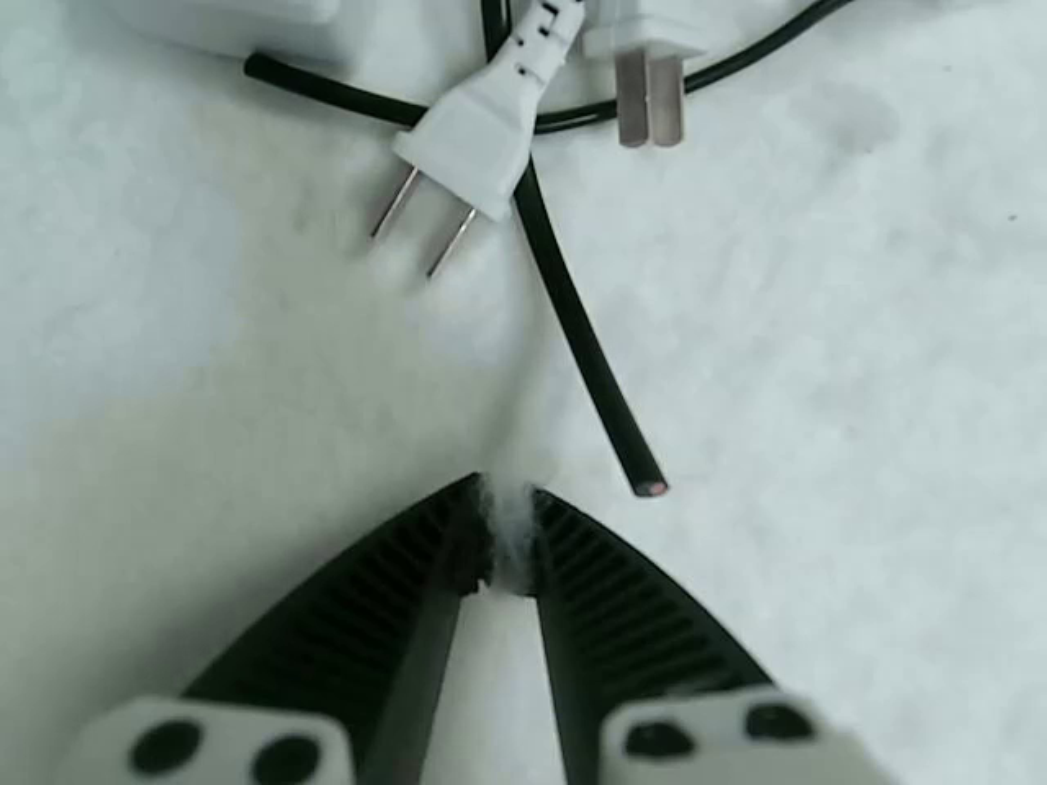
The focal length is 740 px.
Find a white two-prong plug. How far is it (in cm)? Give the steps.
Location: (470, 143)
Opposite edges: (432, 109), (529, 147)
Size in pixels = √((529 − 432)² + (147 − 109)²) = 104 px
True size ≈ 1.8 cm
Depth = focal length × true size / size in pixels = 740 × 1.8 / 104 = 12.8 cm
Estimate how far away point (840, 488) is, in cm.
13.4
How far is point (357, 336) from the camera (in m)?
0.136
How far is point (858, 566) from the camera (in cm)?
13.3
